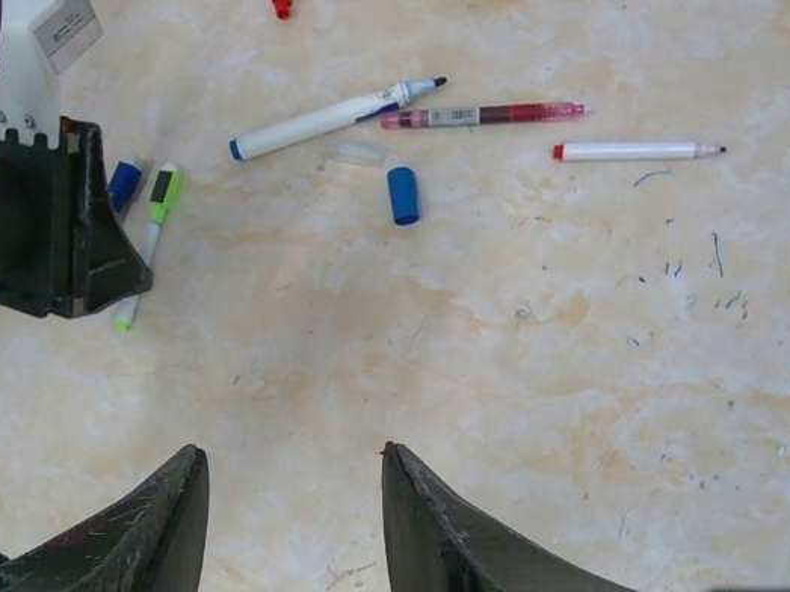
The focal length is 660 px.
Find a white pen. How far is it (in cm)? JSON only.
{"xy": [337, 117], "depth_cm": 40.3}
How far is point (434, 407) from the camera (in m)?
0.36
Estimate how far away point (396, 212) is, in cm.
38.0
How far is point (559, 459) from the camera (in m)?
0.34
